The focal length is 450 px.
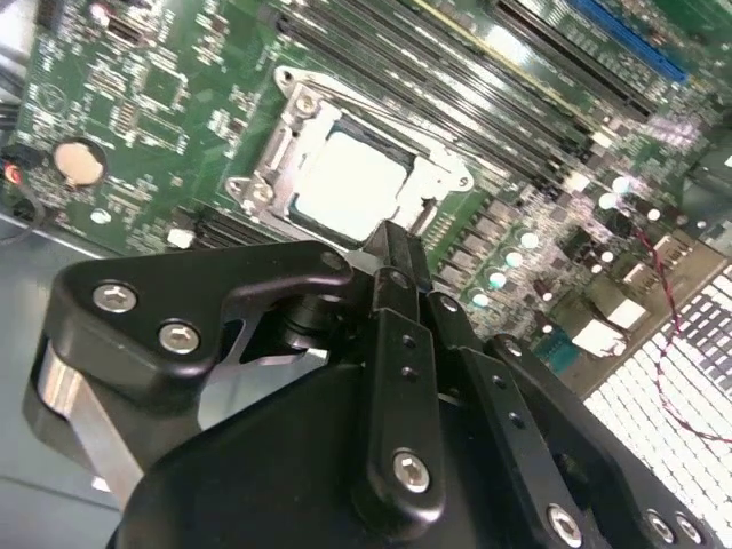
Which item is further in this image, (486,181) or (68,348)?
(486,181)

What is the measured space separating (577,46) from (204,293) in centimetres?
19.2

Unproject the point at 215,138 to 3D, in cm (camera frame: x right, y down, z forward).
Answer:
(-6.9, -6.2, 20.9)

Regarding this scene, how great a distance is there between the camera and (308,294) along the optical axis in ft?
0.34

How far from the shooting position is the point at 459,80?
0.20 meters

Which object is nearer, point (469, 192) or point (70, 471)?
point (70, 471)

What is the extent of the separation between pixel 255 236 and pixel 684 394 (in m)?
0.21

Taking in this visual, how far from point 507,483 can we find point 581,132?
188mm

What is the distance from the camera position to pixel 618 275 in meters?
0.24

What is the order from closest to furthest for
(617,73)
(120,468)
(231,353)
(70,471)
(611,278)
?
1. (120,468)
2. (231,353)
3. (70,471)
4. (617,73)
5. (611,278)

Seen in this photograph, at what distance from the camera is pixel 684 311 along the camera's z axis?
0.22m

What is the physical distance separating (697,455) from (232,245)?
0.23 m

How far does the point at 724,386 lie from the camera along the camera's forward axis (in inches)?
7.37

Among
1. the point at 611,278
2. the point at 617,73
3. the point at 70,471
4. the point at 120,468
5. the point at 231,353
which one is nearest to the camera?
the point at 120,468

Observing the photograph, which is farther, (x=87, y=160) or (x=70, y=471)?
(x=87, y=160)

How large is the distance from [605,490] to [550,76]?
17.7 centimetres

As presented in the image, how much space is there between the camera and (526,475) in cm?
7.0

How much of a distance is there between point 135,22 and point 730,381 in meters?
0.29

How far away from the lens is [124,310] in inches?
2.72

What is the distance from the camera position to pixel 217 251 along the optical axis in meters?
0.09

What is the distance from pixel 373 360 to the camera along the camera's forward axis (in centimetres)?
8.4

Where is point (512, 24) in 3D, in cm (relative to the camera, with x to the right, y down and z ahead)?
(6.2, -10.3, 18.6)

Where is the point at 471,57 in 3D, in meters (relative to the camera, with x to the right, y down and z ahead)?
(0.046, -0.093, 0.194)
